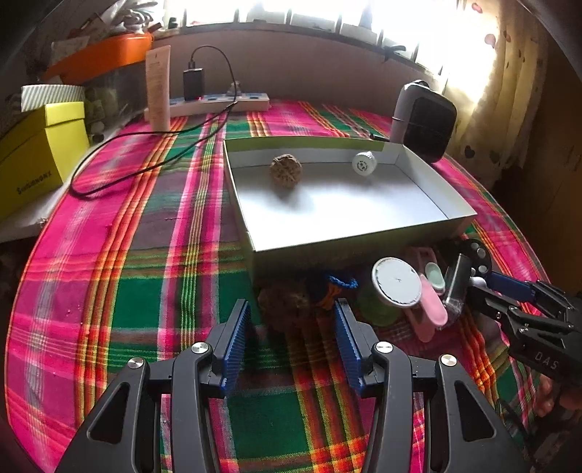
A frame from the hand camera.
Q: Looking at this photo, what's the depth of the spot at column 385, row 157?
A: roughly 27.0 cm
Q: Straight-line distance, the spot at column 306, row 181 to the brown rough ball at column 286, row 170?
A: roughly 3.4 cm
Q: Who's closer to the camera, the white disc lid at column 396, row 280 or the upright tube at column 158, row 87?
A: the white disc lid
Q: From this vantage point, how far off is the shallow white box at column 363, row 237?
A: roughly 13.3 cm
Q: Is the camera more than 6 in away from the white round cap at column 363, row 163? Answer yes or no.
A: yes
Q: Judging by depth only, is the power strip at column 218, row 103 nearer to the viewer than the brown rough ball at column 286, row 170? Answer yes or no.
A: no
